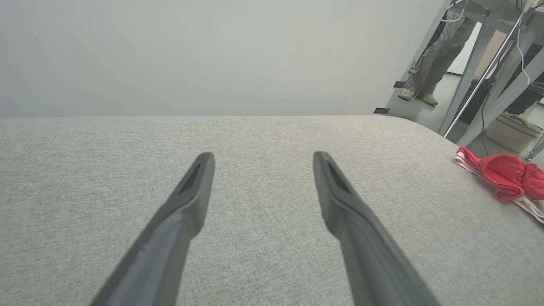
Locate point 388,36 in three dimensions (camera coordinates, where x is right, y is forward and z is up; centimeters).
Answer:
(30.1, 65.7, 30.2)

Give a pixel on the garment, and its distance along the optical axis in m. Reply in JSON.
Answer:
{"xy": [522, 179], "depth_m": 0.390}

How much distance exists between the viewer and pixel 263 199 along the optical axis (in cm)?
23.7

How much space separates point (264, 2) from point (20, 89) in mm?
493

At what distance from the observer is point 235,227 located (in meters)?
0.204

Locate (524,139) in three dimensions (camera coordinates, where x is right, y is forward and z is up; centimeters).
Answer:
(168.9, 173.1, 8.9)

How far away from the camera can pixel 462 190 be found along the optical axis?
14.30 inches

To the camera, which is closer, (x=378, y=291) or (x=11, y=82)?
(x=378, y=291)

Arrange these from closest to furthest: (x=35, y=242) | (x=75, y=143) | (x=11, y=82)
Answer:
(x=35, y=242), (x=75, y=143), (x=11, y=82)

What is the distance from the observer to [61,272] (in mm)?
142

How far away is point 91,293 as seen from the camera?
0.455ft

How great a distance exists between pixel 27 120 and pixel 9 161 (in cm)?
9.2

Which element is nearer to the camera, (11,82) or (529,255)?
(529,255)

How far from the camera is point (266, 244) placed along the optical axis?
19.9cm

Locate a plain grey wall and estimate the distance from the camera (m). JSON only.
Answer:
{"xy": [181, 38], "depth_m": 0.470}

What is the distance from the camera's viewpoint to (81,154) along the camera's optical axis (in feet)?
0.734

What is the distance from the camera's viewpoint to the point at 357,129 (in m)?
0.459

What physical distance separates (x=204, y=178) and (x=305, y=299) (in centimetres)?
13.3

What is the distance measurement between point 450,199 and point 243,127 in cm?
28.6
